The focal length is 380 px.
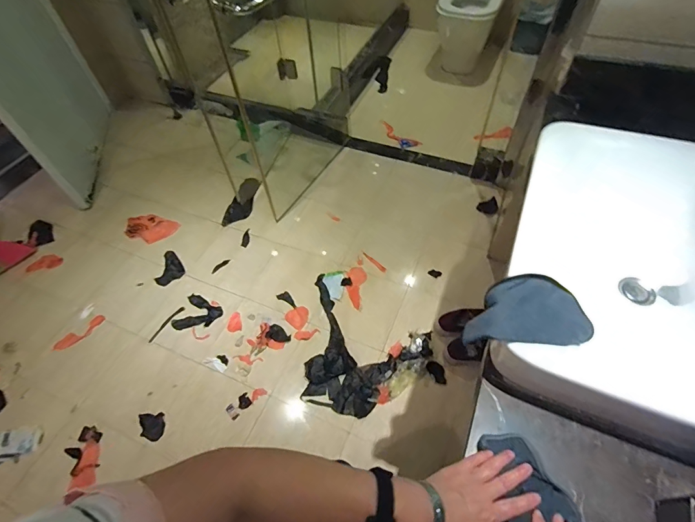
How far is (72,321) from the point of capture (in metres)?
1.506

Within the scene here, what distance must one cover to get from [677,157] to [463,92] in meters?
2.064

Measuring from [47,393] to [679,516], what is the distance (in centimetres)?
172.5

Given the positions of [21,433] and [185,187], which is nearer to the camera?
[21,433]

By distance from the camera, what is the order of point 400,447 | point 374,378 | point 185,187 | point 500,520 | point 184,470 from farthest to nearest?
point 185,187 > point 374,378 > point 400,447 > point 500,520 > point 184,470

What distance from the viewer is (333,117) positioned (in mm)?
2091

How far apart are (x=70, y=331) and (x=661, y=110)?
2019 millimetres

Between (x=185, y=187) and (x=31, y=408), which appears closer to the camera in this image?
(x=31, y=408)

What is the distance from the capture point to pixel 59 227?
1.762m

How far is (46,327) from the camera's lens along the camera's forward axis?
58.95 inches

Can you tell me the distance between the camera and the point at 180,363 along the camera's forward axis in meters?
1.398

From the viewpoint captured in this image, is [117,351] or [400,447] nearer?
[400,447]

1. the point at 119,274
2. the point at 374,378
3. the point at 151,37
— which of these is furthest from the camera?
the point at 151,37

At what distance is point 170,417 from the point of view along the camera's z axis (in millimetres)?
1283

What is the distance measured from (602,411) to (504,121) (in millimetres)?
2093

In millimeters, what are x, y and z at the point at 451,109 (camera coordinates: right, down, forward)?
(674, -979, 2450)

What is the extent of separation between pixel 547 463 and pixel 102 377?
1465 mm

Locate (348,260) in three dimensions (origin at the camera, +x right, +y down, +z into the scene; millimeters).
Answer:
(4, -1, 1610)

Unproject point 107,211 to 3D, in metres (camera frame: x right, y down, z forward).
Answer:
(-1.158, -0.238, 1.829)

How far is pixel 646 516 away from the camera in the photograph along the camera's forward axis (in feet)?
1.541

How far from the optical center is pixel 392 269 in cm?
159.4

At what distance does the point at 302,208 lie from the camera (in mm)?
1810

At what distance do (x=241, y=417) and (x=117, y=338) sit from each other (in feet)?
2.007
